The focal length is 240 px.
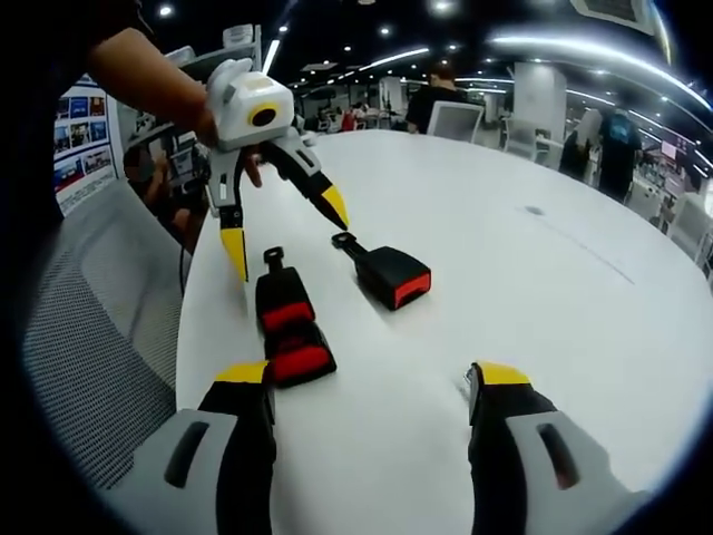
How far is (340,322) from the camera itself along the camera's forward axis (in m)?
0.211

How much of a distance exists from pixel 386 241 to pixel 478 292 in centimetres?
14.3

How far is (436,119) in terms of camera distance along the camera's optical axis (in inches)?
45.12

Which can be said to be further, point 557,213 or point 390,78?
point 390,78

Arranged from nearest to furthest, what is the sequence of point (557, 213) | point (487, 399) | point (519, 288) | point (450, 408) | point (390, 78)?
1. point (487, 399)
2. point (450, 408)
3. point (519, 288)
4. point (557, 213)
5. point (390, 78)

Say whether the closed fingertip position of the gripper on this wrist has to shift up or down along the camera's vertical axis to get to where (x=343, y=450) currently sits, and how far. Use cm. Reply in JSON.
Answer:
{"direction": "down", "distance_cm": 6.0}

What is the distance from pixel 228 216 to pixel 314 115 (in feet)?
20.157

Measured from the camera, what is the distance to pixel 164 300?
0.225m

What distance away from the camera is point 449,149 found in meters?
0.830

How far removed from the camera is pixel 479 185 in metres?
0.497

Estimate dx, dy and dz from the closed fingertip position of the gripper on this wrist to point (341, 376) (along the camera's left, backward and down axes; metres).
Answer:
(0.022, -0.042, 0.024)

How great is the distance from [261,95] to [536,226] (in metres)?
0.444

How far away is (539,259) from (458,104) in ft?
4.166

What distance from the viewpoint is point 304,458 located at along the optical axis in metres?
0.113

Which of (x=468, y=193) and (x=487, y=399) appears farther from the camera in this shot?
(x=468, y=193)

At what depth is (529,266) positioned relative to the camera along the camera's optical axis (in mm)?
253

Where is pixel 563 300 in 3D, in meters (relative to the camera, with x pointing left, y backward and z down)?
(-0.230, -0.199, 0.042)

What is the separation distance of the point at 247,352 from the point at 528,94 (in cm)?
530.9

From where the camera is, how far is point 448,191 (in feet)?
1.529

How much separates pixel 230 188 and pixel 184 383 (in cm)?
19.0

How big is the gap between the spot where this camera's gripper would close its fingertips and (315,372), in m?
0.057

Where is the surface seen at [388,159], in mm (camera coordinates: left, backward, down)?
(-76, -698, -332)

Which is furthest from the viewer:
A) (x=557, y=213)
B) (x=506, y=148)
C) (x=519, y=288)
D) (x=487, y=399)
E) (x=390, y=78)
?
(x=390, y=78)

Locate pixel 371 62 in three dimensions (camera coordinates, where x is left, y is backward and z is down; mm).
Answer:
(-177, -4259, -4979)

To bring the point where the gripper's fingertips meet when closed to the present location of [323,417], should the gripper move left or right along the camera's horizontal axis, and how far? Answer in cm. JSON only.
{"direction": "left", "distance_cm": 3.3}

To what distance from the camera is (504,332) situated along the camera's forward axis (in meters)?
0.183

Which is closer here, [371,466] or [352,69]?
[371,466]
